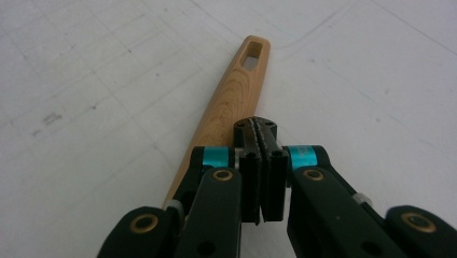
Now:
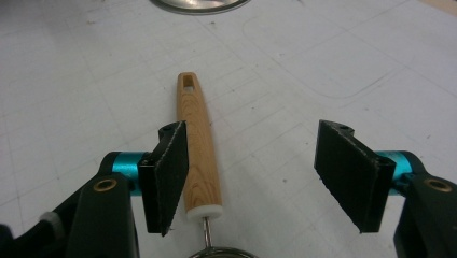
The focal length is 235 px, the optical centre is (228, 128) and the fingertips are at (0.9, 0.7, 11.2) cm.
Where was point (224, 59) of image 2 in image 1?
[118, 4]
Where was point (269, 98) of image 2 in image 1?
[182, 57]
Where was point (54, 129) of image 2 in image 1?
out of view
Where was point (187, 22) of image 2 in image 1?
out of view
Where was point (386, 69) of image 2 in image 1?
[340, 2]
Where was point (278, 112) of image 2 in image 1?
[193, 77]
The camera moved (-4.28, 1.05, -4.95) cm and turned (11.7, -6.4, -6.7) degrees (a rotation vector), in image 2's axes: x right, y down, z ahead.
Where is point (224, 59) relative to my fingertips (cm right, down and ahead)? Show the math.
Match in image 1: (118, 4)
Lens distortion: small
With the camera's turn undone = (118, 4) rotated by (-11.7, 6.4, 6.7) degrees = (167, 55)
Disparity in x = 167 - 224 = -57 px
Pixels from centre = 167 - 228 = -61 px
Depth = (focal length × move right - pixels from centre × move ahead) / disparity = (235 × (-4.28) - (-61) × (-4.95)) / (-57) = (-1005.8 - 301.95) / (-57) = -1307.75 / (-57) = 22.9 cm
Right of the camera = (x - centre x) × depth / focal length = (224 - 228) × 22.9 / 235 = -0.4 cm
Down from the camera = (y - centre y) × depth / focal length = (59 - 128) × 22.9 / 235 = -6.7 cm
From the fingertips = (right, down, depth) - fingertips = (-0.4, -6.7, 22.9) - (0.9, 0.7, 11.2) = (-1.3, -7.4, 11.7) cm
Between the fingers? no
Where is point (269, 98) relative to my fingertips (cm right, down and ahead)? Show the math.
Match in image 1: (182, 57)
Lens distortion: small
With the camera's turn undone = (182, 57) rotated by (-11.7, 6.4, 6.7) degrees = (215, 104)
Disparity in x = 215 - 269 = -54 px
Pixels from centre = 215 - 228 = -13 px
Depth = (focal length × move right - pixels from centre × move ahead) / disparity = (235 × (-4.28) - (-13) × (-4.95)) / (-54) = (-1005.8 - 64.35) / (-54) = -1070.15 / (-54) = 19.8 cm
Right of the camera = (x - centre x) × depth / focal length = (269 - 228) × 19.8 / 235 = 3.5 cm
Down from the camera = (y - centre y) × depth / focal length = (98 - 128) × 19.8 / 235 = -2.5 cm
From the fingertips = (right, down, depth) - fingertips = (3.5, -2.5, 19.8) - (0.9, 0.7, 11.2) = (2.6, -3.2, 8.6) cm
Between the fingers? no
